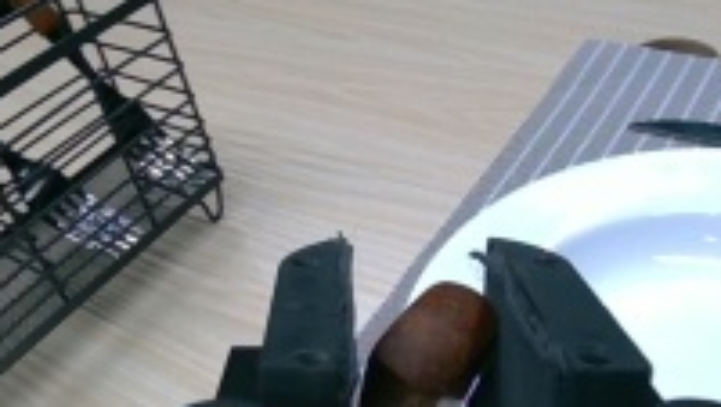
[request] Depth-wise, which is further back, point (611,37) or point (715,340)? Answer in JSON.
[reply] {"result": "point (611,37)"}
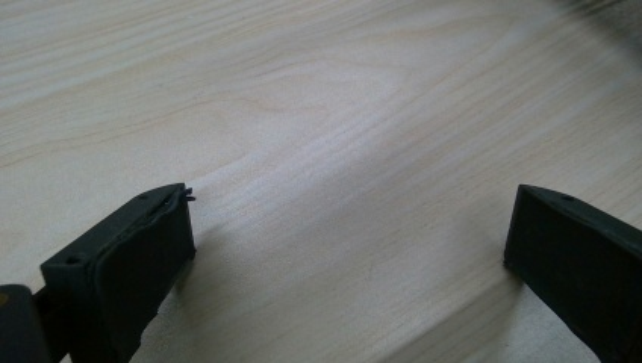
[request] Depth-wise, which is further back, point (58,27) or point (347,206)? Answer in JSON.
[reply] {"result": "point (58,27)"}
